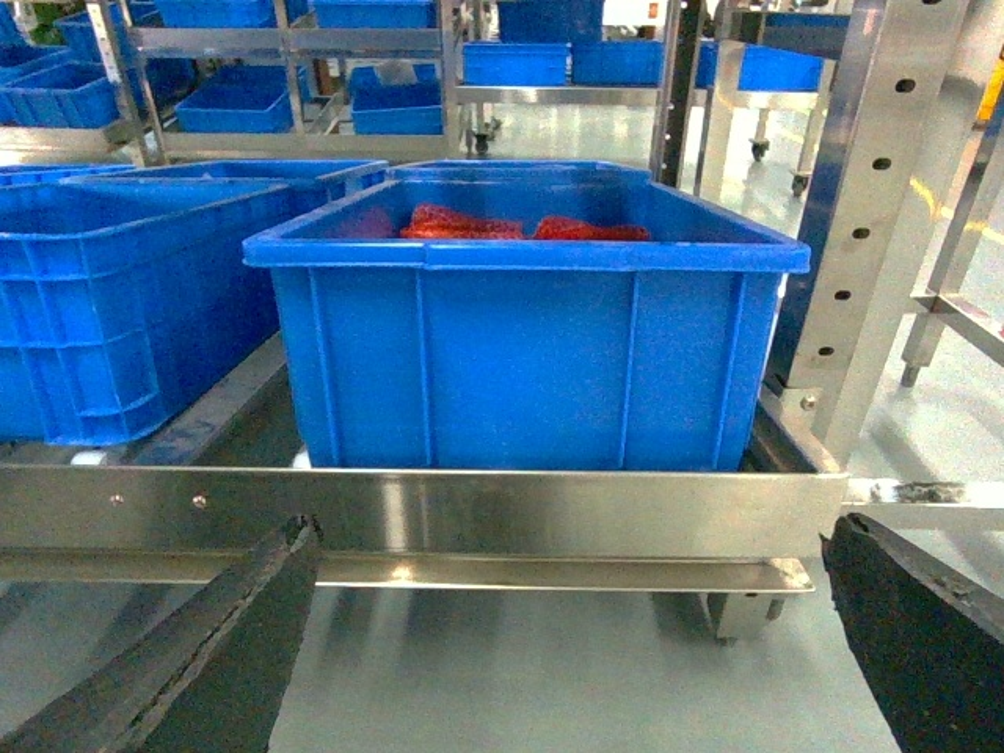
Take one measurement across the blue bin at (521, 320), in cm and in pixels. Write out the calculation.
Real size ≈ 31.5 cm
Edges: (282, 318), (771, 324)
Size in pixels = sqrt((771 - 282)^2 + (324 - 318)^2) = 489 px
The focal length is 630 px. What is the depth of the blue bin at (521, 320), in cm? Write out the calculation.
Distance from the camera = focal length * real size / size in pixels = 630 * 31.5 / 489 = 40.6 cm
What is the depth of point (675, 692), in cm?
68.9
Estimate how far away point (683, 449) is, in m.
0.445
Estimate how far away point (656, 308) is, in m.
0.396
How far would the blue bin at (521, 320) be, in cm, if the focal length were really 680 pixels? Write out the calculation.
Distance from the camera = focal length * real size / size in pixels = 680 * 31.5 / 489 = 43.8 cm
